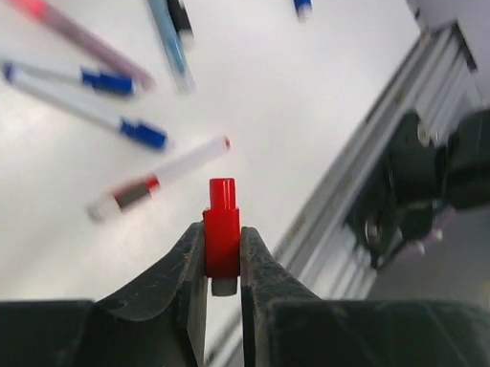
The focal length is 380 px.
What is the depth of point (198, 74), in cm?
29.8
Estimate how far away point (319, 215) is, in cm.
36.8
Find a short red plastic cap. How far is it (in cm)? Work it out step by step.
Position in the image: (221, 219)
Opposite edges: (222, 179), (222, 277)
Span in the image = 277 - 179 = 98 px
True span ≈ 3.4 cm
Depth = focal length · true span / span in the image = 380 · 3.4 / 98 = 13.2 cm
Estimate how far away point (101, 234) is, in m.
0.244
